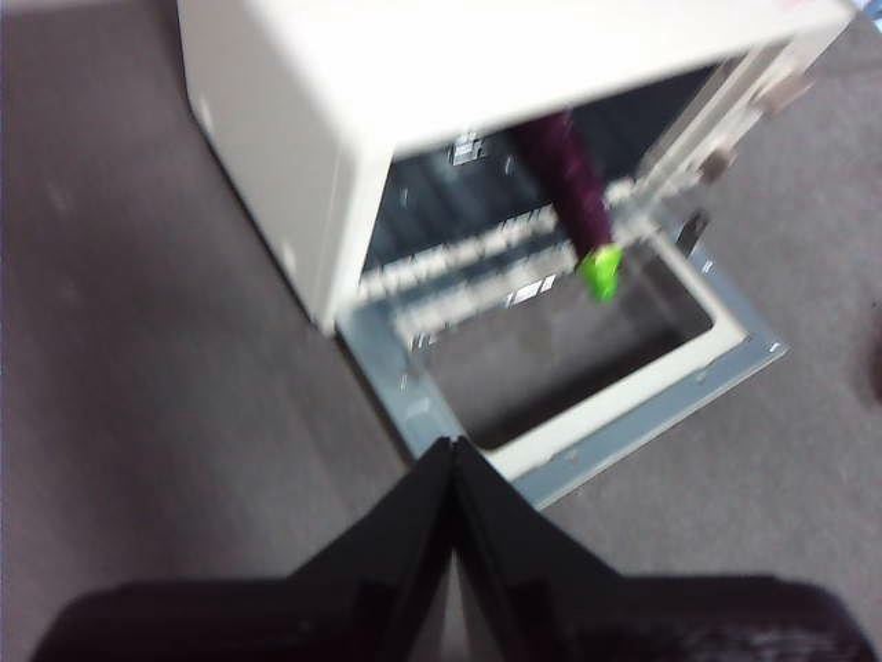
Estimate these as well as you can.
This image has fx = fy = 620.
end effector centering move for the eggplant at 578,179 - 0.078m right and 0.023m up.
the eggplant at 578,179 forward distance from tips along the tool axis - 0.295m.
